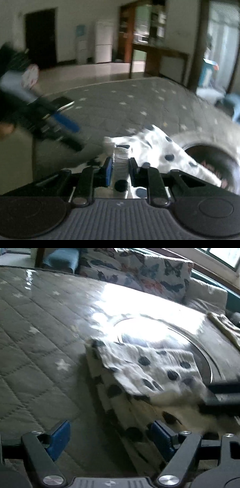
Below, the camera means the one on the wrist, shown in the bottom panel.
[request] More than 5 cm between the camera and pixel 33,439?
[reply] yep
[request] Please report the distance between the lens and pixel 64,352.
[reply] 30.8 cm or so.
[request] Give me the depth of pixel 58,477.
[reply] The camera is 6.0 cm from pixel 58,477.
